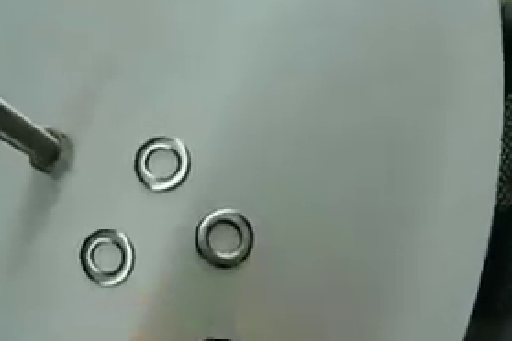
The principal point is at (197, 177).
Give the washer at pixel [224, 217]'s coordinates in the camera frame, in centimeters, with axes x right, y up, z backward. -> (0.5, -1.3, -13.3)
